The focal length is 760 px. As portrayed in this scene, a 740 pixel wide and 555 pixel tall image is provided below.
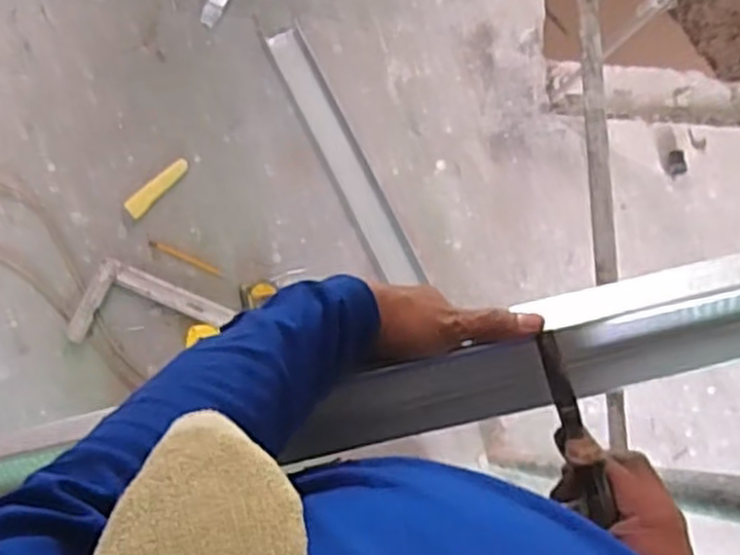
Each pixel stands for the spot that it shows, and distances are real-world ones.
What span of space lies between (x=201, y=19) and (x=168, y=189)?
31.2 cm

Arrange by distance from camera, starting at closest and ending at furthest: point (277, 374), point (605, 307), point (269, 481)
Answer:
point (269, 481)
point (277, 374)
point (605, 307)

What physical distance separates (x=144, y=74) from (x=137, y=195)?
0.733ft

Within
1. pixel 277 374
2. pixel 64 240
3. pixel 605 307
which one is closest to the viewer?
pixel 277 374

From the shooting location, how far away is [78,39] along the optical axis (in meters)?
1.343

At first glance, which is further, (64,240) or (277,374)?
(64,240)

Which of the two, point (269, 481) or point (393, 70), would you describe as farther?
point (393, 70)

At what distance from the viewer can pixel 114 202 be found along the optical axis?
1.295 metres

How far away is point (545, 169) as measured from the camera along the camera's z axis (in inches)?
56.32

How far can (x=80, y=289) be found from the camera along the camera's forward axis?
1.246 meters

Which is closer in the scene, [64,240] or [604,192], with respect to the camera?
[604,192]

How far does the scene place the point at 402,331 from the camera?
1.611 feet

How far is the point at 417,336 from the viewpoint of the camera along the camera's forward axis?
1.618ft

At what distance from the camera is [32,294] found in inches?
48.58

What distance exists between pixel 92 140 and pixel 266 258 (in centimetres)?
36.9

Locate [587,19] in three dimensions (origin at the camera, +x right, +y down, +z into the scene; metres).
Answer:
(0.255, -0.305, 0.978)

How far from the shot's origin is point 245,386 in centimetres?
38.8

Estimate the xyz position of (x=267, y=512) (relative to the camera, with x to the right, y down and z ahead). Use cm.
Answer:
(-3.3, 7.6, 23.8)

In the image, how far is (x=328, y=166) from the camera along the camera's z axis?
1.355 metres

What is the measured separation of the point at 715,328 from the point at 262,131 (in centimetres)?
93.9

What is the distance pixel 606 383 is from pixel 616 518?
0.389 feet

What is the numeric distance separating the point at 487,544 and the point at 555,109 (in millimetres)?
1253

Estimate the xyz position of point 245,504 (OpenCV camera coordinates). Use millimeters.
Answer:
(-41, 75, 244)
